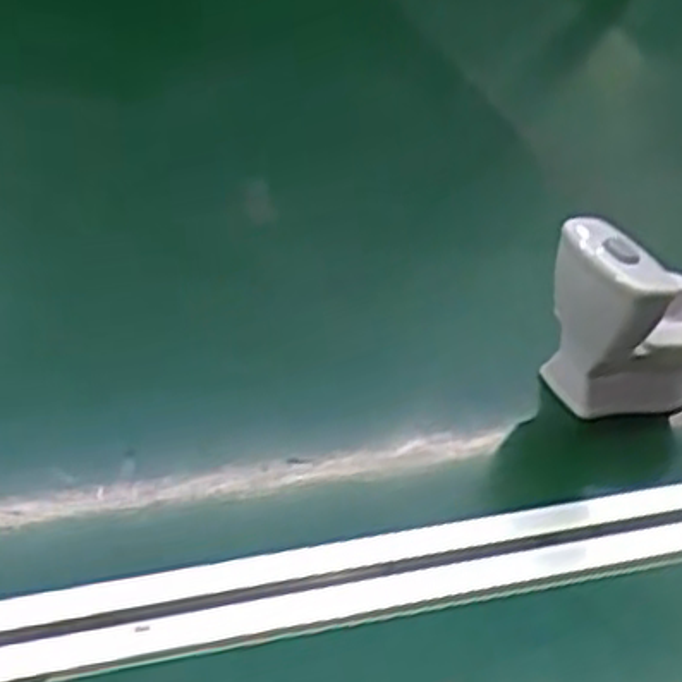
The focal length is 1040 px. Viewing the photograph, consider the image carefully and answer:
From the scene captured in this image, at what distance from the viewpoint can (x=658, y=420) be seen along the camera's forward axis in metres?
0.58

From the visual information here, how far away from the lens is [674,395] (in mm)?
574

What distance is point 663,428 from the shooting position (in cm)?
58.7

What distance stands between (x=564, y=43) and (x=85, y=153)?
18.38 inches

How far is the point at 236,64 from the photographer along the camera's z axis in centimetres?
89.5

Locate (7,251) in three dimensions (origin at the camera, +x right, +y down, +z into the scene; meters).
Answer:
(-0.263, -0.071, 0.811)

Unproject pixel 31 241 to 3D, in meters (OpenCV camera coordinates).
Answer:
(-0.245, -0.079, 0.816)

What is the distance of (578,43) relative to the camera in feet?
3.26

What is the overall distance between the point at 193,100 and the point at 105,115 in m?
0.08

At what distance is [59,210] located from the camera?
79.6cm

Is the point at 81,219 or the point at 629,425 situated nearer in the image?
the point at 629,425

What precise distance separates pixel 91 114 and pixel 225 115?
0.14m

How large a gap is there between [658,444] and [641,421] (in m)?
0.02

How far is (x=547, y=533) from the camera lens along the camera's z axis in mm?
491

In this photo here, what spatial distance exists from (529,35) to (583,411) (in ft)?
1.72

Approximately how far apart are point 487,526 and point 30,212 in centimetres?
47.5

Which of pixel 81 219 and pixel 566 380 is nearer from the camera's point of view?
pixel 566 380

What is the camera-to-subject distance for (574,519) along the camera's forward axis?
0.50 meters

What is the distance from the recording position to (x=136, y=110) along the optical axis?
0.79m

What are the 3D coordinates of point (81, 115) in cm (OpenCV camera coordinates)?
(-18.6, -16.1, 74.6)
